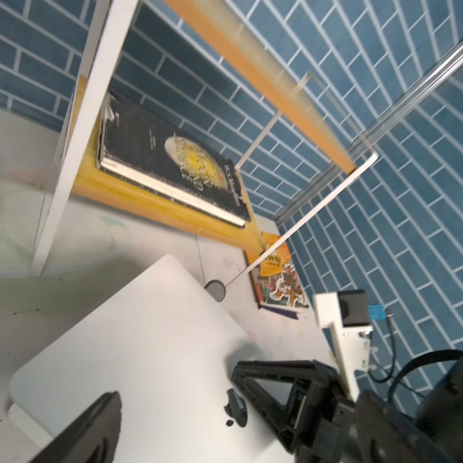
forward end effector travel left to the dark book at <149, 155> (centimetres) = 26.5
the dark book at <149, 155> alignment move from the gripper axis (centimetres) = 10.7 left, 3.9 up
